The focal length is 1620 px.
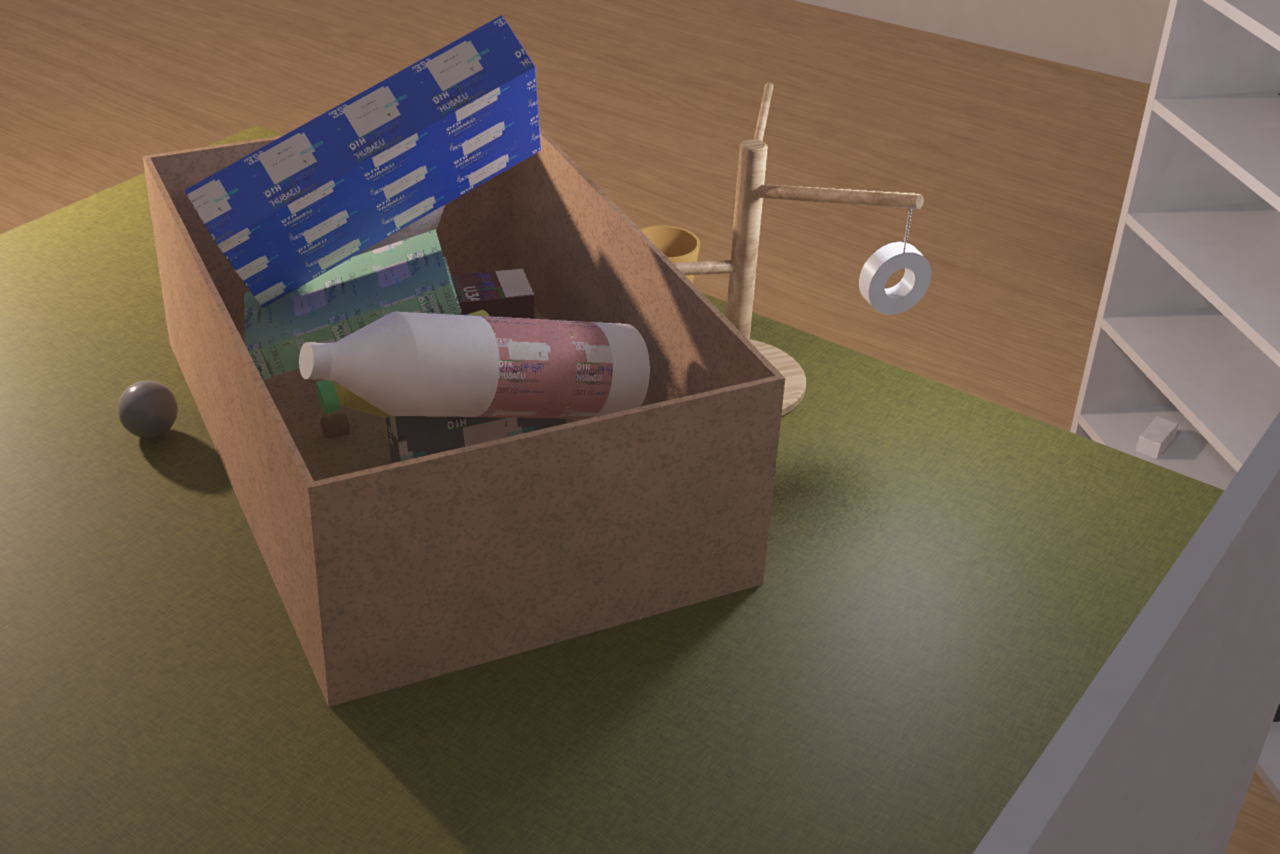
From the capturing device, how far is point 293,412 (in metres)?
1.644

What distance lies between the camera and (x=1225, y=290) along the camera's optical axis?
2173mm

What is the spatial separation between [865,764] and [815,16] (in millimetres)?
3546

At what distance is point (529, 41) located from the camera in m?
4.275

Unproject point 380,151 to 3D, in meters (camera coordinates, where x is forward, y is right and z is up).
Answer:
(1.353, -0.217, 0.230)

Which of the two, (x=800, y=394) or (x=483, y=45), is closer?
(x=483, y=45)

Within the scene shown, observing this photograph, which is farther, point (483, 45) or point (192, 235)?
point (192, 235)

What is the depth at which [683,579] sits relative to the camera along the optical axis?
4.616ft

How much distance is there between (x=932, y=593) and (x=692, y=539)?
23.4cm

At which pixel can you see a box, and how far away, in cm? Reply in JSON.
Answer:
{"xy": [374, 163], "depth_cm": 136.5}

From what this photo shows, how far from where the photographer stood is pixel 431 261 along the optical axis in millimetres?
1513

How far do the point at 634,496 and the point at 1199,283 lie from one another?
118.2 cm

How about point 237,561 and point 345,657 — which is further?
point 237,561

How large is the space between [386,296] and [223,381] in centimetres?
16.4

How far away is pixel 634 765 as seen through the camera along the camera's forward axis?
4.158ft

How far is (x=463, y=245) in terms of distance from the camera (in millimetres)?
1835

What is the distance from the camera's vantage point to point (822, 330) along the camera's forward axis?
311.0 cm

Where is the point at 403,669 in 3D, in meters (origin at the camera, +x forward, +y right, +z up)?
(1.320, -0.193, -0.197)
